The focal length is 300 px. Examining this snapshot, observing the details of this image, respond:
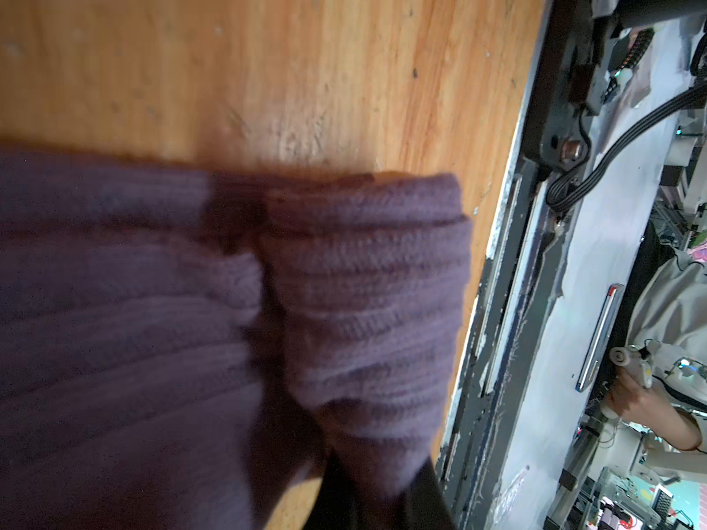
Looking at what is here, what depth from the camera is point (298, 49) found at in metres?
0.07

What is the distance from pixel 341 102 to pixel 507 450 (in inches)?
12.14

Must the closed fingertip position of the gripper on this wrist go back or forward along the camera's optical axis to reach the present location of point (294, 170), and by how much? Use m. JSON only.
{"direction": "back", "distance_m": 0.020}

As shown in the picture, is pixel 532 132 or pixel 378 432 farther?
pixel 532 132

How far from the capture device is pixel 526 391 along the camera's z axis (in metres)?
0.26

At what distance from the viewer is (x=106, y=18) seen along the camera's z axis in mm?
49

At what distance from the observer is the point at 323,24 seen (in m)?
0.07

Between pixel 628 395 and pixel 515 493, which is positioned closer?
pixel 515 493

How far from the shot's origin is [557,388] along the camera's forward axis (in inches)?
13.11

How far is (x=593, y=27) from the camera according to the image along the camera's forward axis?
0.458 ft

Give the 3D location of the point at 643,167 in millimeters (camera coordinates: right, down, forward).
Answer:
(348, -110, 330)

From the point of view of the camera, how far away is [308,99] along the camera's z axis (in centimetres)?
7.2

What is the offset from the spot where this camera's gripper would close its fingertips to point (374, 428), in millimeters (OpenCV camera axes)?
(-1, -17, -33)

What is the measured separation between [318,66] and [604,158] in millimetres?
201

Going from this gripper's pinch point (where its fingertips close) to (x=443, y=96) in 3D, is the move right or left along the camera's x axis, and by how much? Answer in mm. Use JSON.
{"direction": "right", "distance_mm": 25}

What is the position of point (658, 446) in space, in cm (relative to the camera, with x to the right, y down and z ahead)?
(73.2, 40.7, 67.7)

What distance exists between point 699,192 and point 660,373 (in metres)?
0.43

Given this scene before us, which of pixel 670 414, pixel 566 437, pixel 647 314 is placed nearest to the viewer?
pixel 566 437

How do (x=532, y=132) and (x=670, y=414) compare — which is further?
(x=670, y=414)

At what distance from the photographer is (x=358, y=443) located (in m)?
0.07

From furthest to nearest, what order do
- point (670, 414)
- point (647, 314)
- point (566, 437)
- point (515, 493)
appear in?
point (647, 314)
point (670, 414)
point (566, 437)
point (515, 493)

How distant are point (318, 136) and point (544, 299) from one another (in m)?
0.22

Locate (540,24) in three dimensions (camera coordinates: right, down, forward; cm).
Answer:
(8.4, -10.0, 12.4)

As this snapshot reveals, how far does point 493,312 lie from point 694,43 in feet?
1.60

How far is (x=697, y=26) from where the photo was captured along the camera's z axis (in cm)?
32.8

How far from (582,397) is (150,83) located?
0.64 m

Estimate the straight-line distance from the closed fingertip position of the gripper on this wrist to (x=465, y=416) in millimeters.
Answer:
128
